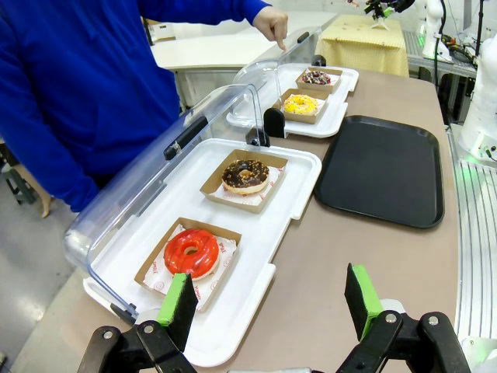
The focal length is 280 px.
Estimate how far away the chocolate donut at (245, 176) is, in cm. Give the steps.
True span: about 9.2 cm
Edges: (222, 177), (268, 177)
Span in pixels = 268 - 222 = 46 px
Depth = focal length * true span / span in pixels = 280 * 9.2 / 46 = 56.0 cm
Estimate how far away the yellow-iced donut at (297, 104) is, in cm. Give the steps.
True span: about 9.3 cm
Edges: (283, 104), (317, 104)
Span in pixels = 317 - 283 = 34 px
Depth = focal length * true span / span in pixels = 280 * 9.3 / 34 = 76.6 cm
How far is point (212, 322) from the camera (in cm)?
38.0
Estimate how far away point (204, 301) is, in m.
0.399
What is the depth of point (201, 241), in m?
0.449
